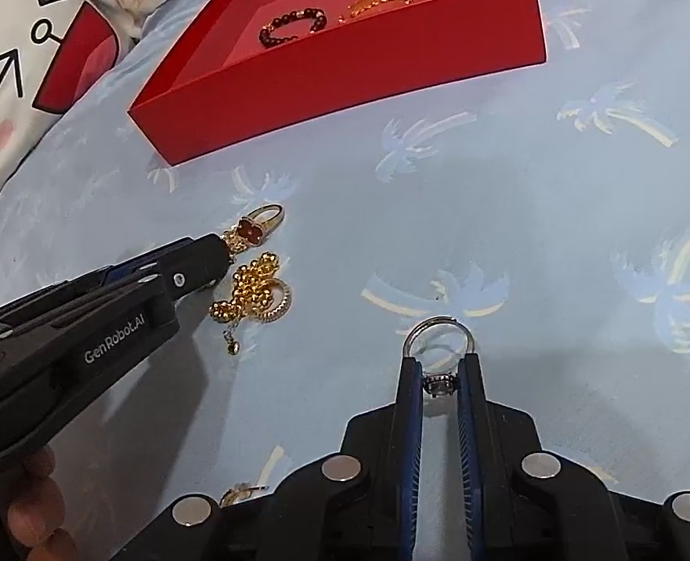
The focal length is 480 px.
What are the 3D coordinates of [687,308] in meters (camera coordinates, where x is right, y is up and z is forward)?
(0.102, -0.010, 0.120)

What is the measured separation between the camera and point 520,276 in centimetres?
15.3

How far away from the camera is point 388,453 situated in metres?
0.09

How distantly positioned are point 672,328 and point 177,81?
331 millimetres

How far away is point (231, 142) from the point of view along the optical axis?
0.28 metres

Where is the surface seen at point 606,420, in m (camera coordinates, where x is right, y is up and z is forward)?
(0.070, -0.040, 0.115)

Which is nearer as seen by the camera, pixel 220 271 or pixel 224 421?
pixel 224 421

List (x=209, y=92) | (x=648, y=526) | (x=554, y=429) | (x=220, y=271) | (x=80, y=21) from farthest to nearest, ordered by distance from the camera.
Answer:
1. (x=80, y=21)
2. (x=209, y=92)
3. (x=220, y=271)
4. (x=554, y=429)
5. (x=648, y=526)

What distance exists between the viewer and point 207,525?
2.72 inches

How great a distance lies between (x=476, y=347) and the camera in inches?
5.74

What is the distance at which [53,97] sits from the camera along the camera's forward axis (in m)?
0.53

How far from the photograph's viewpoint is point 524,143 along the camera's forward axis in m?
0.19

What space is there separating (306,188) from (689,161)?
0.554 feet

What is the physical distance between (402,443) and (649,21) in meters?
0.26

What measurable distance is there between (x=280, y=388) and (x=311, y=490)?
0.09 m

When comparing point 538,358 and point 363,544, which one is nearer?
point 363,544

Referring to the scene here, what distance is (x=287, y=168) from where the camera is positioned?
243 mm

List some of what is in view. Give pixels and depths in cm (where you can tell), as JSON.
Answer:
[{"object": "silver ring", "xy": [439, 343]}, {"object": "red tray", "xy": [361, 85], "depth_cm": 24.1}, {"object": "small gold earring", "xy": [243, 492]}]
